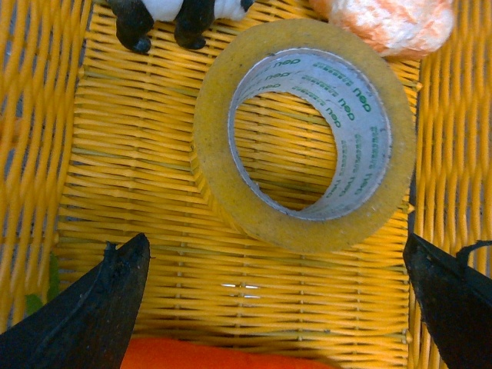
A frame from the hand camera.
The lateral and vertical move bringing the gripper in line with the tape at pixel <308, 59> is 21 mm to the right and 47 mm up.
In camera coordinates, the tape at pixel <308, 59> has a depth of 150 mm.
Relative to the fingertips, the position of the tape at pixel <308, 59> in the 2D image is higher.
